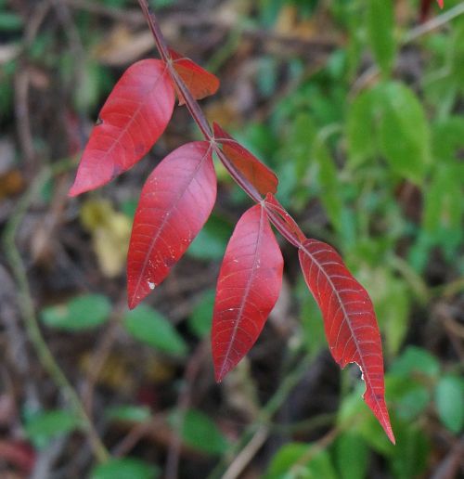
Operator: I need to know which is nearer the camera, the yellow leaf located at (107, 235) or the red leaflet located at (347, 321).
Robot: red leaflet
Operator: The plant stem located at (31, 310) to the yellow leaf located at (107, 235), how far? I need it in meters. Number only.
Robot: 0.058
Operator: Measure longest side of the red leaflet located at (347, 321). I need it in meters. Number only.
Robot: 0.061
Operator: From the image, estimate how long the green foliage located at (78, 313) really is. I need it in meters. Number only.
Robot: 0.033
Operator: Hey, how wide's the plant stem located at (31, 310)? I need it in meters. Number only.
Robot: 0.006
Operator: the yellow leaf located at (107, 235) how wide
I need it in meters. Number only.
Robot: 0.021
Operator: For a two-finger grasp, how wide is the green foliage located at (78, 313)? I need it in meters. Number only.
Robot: 0.015
